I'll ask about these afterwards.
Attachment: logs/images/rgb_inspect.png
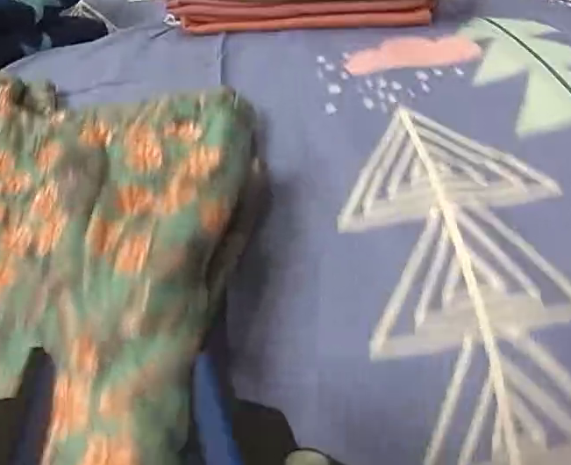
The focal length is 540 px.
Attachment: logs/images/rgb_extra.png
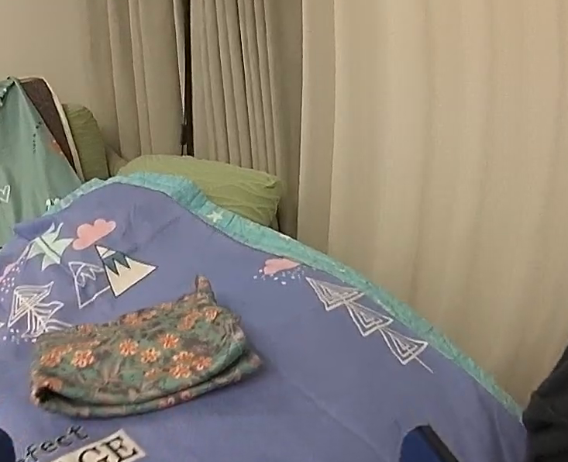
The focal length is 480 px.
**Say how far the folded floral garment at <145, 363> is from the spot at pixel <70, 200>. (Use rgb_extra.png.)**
approx. 64.3 cm

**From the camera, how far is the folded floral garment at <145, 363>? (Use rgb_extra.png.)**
approx. 41.0 cm

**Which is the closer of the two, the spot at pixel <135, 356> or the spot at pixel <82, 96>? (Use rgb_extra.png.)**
the spot at pixel <135, 356>

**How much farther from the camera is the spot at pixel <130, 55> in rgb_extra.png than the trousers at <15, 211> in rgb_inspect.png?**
114.5 cm

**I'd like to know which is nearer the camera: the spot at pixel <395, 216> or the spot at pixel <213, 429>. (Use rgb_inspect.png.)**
the spot at pixel <213, 429>

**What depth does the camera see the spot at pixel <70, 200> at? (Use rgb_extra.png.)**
approx. 93.3 cm

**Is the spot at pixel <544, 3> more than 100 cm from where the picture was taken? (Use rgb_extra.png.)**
nope

